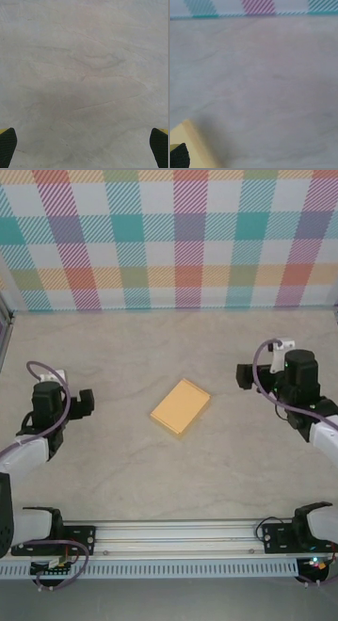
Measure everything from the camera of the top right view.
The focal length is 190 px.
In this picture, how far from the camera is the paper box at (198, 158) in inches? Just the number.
10.0

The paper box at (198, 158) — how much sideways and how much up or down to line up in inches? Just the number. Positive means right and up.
[-4.3, -5.2]

